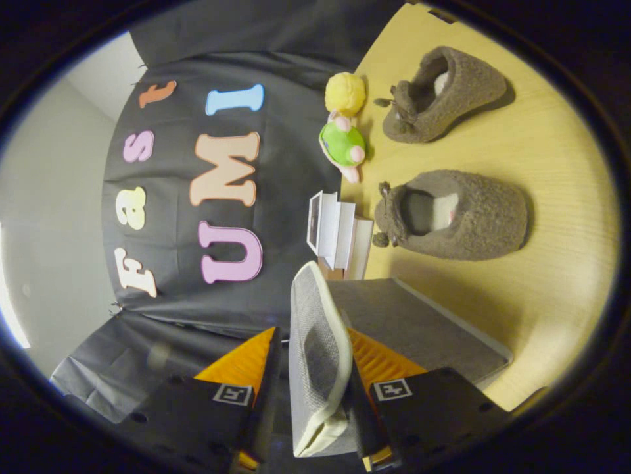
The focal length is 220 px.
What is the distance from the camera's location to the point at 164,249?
863mm

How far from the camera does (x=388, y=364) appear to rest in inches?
3.32

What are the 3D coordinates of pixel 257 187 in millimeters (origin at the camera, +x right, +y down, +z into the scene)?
(-241, -243, 868)

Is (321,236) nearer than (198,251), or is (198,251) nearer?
(321,236)

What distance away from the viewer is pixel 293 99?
76.9 centimetres

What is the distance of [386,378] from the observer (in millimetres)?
73

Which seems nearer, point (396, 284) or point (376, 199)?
point (396, 284)

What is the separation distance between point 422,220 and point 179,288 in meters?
1.097

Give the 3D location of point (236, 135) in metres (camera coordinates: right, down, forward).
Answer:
(-0.340, -0.518, 0.807)

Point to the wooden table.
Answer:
(553, 197)

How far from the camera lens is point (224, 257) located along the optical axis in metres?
0.908

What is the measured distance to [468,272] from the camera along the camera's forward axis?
0.607 feet

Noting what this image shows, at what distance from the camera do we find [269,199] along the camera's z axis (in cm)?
88.4

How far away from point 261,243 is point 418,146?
2.536 ft

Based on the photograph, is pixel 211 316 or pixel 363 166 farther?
pixel 211 316

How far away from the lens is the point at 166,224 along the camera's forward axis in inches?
33.24

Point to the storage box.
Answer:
(428, 326)

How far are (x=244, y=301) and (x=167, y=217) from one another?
1.949 ft

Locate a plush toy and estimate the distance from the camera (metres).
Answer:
(344,125), 0.430 metres

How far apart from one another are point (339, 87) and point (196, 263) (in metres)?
0.972
